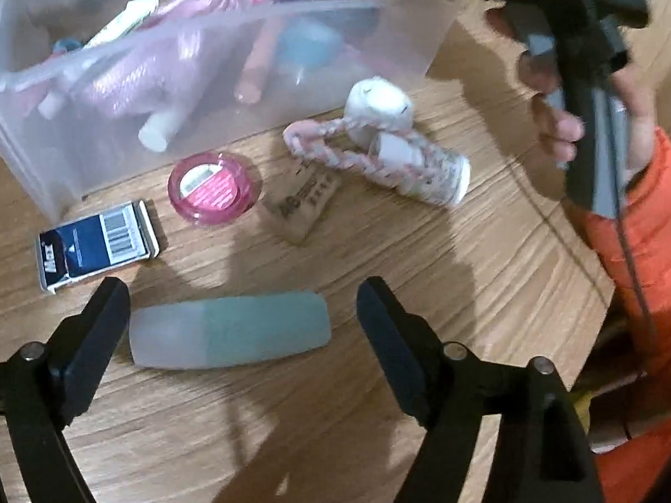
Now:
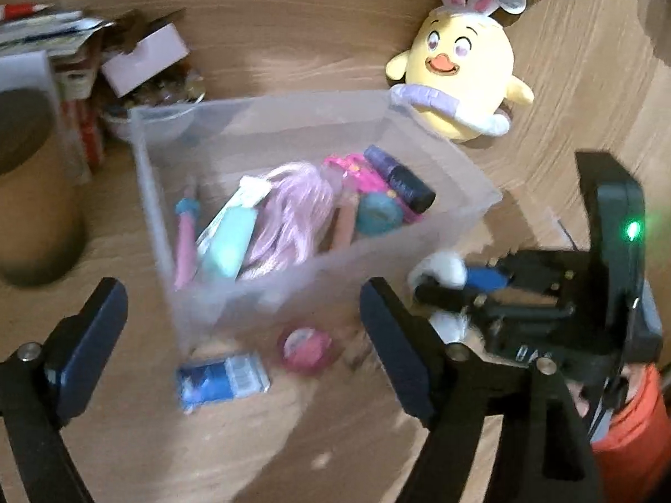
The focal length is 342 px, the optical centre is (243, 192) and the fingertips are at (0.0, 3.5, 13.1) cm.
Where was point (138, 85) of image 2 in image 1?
out of view
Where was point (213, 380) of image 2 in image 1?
[82, 246]
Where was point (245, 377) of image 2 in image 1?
[125, 237]
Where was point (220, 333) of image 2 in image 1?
[97, 183]
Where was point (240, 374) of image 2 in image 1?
[117, 232]
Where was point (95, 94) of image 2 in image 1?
out of view
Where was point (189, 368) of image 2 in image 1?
[51, 231]
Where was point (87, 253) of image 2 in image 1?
out of view
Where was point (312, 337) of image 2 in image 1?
[220, 172]
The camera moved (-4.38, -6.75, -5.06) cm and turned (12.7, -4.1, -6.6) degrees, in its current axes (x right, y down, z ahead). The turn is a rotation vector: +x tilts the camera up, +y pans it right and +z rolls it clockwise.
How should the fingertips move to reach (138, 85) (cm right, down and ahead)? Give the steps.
Same point in image 1: out of view, so can't triangulate
Depth by eye ≈ 29.3 cm
Right of the camera ≈ -9.7 cm
Down from the camera ≈ -9.8 cm
Offset = (right, down, depth) - fingertips = (-9.7, -9.8, 29.3) - (0.0, 3.5, 13.1) = (-9.7, -13.3, 16.2) cm
Between the fingers? no
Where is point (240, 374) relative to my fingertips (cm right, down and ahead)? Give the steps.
Same point in image 1: (117, 232)
Lens distortion: significant, but it mostly cancels in the depth
With the camera's turn undone = (117, 232) rotated by (-12.7, 4.1, 6.6) degrees = (131, 296)
Disparity in x = 131 - 240 = -109 px
Pixels from centre = 131 - 243 = -112 px
Depth = (focal length · move right - pixels from centre · move ahead) / disparity = (342 · (-4.38) - (-112) · (-5.06)) / (-109) = (-1497.96 - 566.72) / (-109) = -2064.68 / (-109) = 18.9 cm
Right of the camera ≈ -0.2 cm
Down from the camera ≈ 11.1 cm
Offset = (right, down, depth) - fingertips = (-0.2, 11.1, 18.9) - (0.0, 3.5, 13.1) = (-0.2, 7.6, 5.8) cm
Between the fingers? no
